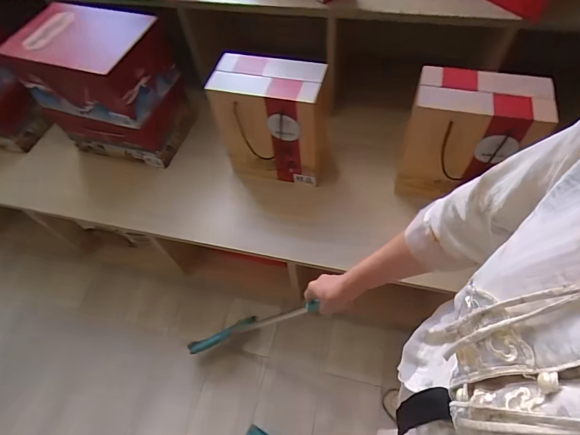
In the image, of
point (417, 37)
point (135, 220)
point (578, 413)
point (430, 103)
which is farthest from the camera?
point (135, 220)

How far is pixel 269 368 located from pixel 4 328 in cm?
180.3

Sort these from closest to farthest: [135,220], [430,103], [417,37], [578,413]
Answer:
[578,413]
[430,103]
[417,37]
[135,220]

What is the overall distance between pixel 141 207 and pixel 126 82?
40.3cm

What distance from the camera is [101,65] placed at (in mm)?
1216

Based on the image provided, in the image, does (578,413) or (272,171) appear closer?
(578,413)

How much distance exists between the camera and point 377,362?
1.268m

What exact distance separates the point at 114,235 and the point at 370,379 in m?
1.219

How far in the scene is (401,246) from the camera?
1.662ft

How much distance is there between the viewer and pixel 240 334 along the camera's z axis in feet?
4.176

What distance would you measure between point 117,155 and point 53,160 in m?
0.271

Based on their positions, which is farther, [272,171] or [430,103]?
[272,171]

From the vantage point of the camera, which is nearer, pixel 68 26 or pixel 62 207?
pixel 68 26

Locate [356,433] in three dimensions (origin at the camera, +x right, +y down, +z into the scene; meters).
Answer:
(0.222, 0.723, 1.204)

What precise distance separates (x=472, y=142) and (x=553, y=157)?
0.662m

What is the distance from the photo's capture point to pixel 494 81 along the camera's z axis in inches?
35.00

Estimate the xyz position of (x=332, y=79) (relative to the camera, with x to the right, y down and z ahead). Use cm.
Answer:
(14.7, -48.5, 126.2)

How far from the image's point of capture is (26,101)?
54.83 inches

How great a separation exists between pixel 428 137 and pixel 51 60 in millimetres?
1179

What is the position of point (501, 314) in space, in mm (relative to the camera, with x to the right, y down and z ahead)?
(149, 68, 254)

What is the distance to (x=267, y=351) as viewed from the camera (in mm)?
1265

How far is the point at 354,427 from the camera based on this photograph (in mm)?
1206

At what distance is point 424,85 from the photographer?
0.909 meters
